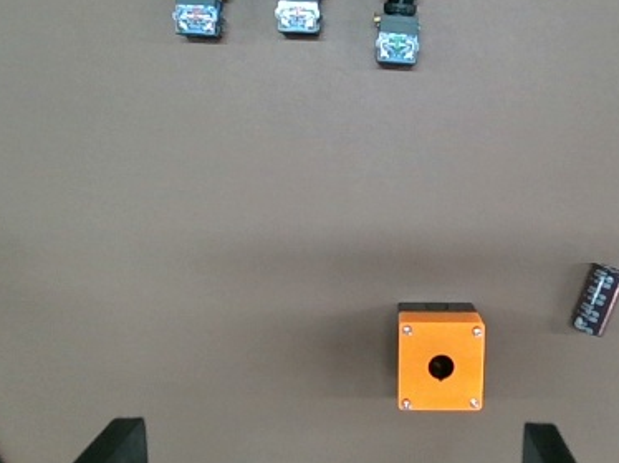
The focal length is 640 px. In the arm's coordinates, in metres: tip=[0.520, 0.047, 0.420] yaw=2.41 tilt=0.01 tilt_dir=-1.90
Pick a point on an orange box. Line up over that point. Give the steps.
Orange box: at (439, 334)
Spot straight below the gripper: (369, 223)
Gap right in the picture ≈ 0.058 m
Gap up in the picture ≈ -0.087 m
Picture right, in the arm's axes = (cos(yaw), sin(yaw)) = (cos(2.41), sin(2.41)) = (-0.744, 0.668)
Picture up, in the arm's axes = (-sin(yaw), cos(yaw)) = (-0.668, -0.744)
Move = gap right × picture right + gap up × picture up = 0.058 × (-0.744, 0.668) + (-0.087) × (-0.668, -0.744) = (0.015, 0.103) m
New position = tip + move = (0.520, 0.047) + (0.015, 0.103) = (0.535, 0.150) m
Length of the move = √(0.015² + 0.103²) = 0.104 m
Lined up to begin with (within 0.02 m)? 0.104 ≥ 0.02, so no
